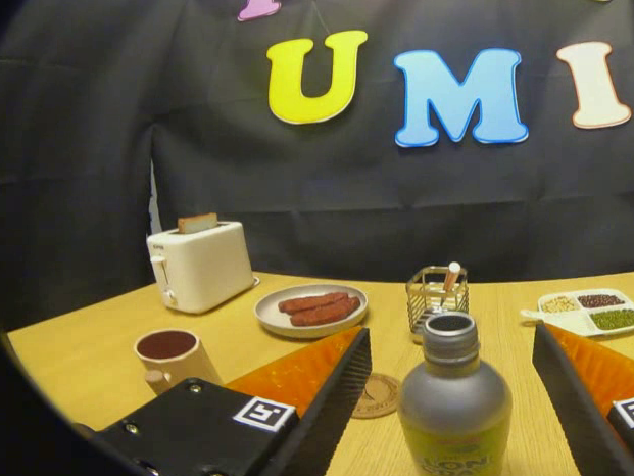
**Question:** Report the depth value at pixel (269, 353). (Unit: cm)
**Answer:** Approximately 45.5 centimeters

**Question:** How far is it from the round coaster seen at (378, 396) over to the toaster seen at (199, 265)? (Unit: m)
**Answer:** Approximately 0.443 meters

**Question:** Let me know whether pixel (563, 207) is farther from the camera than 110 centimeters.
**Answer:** No

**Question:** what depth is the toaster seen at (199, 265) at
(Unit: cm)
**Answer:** Approximately 62.1 centimeters

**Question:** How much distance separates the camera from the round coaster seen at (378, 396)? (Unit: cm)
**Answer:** Approximately 29.5 centimeters

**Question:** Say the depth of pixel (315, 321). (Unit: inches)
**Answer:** Approximately 20.6 inches

